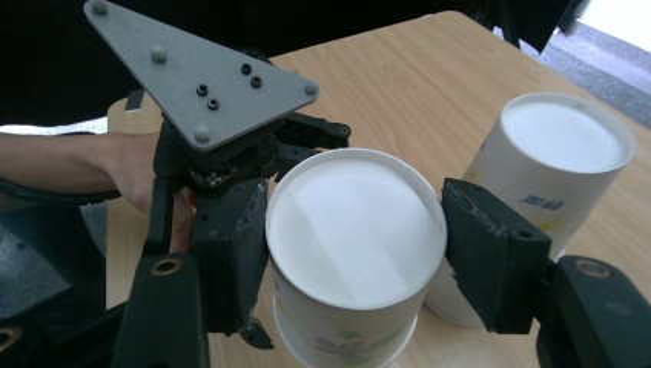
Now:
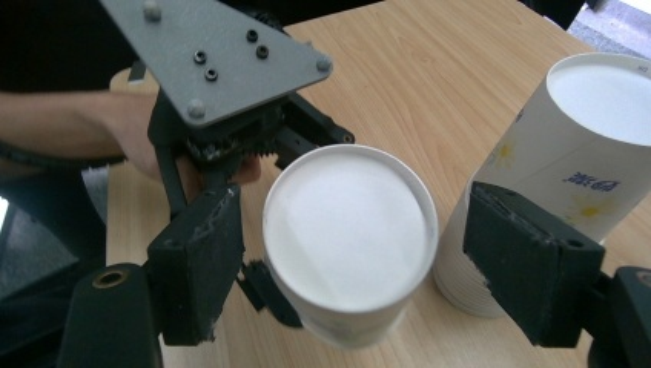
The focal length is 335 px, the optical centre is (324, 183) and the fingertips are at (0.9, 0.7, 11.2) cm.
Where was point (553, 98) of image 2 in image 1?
[508, 132]
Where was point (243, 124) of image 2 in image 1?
[242, 149]
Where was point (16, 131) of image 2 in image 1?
[19, 171]
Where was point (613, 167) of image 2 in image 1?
[558, 190]
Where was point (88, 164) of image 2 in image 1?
[87, 201]
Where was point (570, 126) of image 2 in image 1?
[520, 156]
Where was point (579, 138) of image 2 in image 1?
[529, 166]
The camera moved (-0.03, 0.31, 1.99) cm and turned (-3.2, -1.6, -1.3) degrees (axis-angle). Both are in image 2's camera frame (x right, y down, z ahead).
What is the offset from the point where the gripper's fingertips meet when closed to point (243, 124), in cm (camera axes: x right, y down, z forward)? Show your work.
In image 1: (242, 149)
Lens distortion: small
Without the rotation = (242, 149) rotated by (3.2, 1.6, 1.3) degrees = (252, 128)
Parallax in x = 252 − 243 = 9 px, too small to triangulate
Depth ≈ 14.3 cm
Right of the camera = (x − centre x) × depth / focal length = (243 − 324) × 14.3 / 335 = -3.5 cm
Down from the camera = (y − centre y) × depth / focal length = (124 − 183) × 14.3 / 335 = -2.5 cm
Offset = (right, down, depth) − fingertips = (-3.5, -2.5, 14.3) − (0.9, 0.7, 11.2) = (-4.4, -3.2, 3.1) cm
Between the fingers? no
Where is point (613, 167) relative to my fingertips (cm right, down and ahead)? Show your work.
In image 1: (558, 190)
Lens distortion: small
Without the rotation = (558, 190) rotated by (3.2, 1.6, 1.3) degrees = (572, 177)
Parallax in x = 572 − 613 = -41 px
Pixels from centre = 572 − 324 = 248 px
Depth = (focal length × move right − pixels from centre × move ahead) / parallax = (335 × (-0.03) − 248 × 1.99) / (-41) = (-10.05 − 493.52) / (-41) = -503.57 / (-41) = 12.3 cm
Right of the camera = (x − centre x) × depth / focal length = (613 − 324) × 12.3 / 335 = 10.6 cm
Down from the camera = (y − centre y) × depth / focal length = (167 − 183) × 12.3 / 335 = -0.6 cm
Offset = (right, down, depth) − fingertips = (10.6, -0.6, 12.3) − (0.9, 0.7, 11.2) = (9.7, -1.3, 1.1) cm
Between the fingers? no
